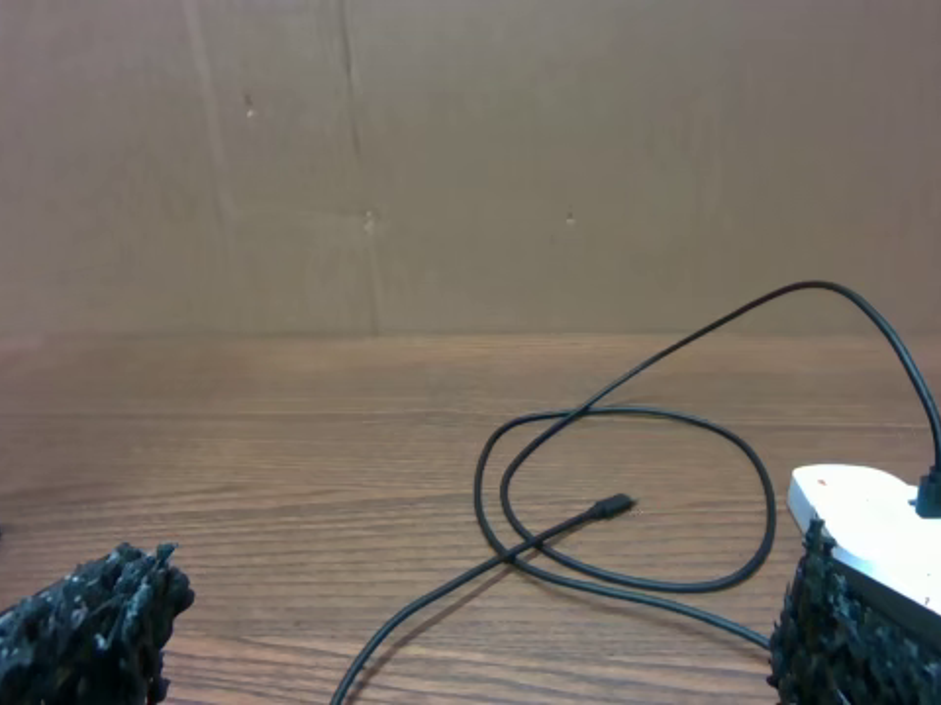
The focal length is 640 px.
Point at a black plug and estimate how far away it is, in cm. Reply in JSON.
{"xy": [940, 482], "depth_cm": 28.0}
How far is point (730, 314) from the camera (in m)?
0.603
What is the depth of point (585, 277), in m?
0.610
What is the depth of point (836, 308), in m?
0.595
